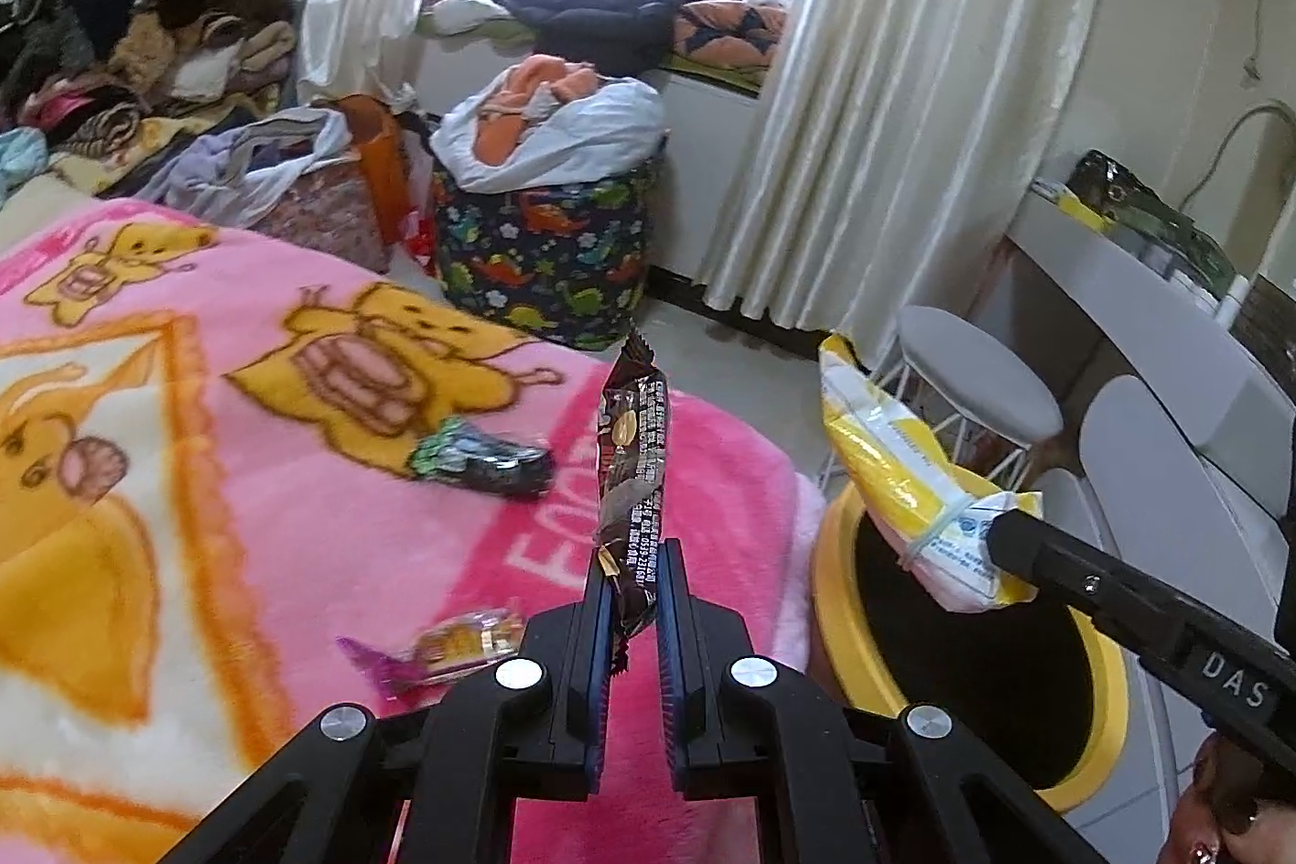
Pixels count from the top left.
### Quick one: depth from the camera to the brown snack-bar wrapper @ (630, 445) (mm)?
about 127mm

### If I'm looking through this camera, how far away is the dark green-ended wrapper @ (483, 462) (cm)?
about 29.7cm

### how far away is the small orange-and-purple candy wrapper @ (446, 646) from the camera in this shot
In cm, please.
about 21.6cm

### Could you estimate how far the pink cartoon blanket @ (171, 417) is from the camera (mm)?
about 257mm

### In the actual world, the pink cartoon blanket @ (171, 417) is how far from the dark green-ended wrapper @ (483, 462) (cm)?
about 20.3cm

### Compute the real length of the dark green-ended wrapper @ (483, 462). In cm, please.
about 7.9cm

